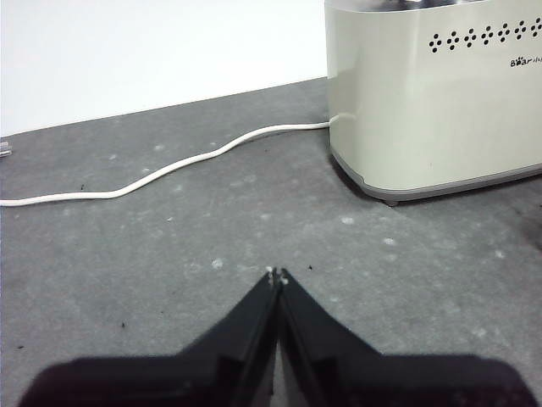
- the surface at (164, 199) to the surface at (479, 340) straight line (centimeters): 33.1
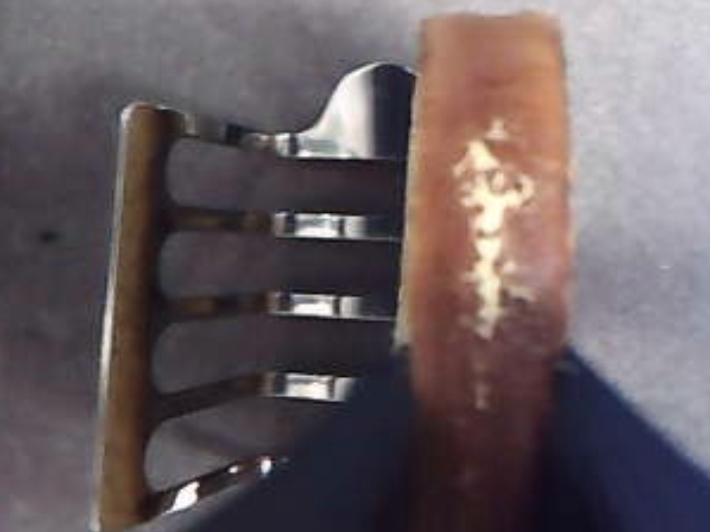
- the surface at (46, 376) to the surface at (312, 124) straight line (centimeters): 9.2
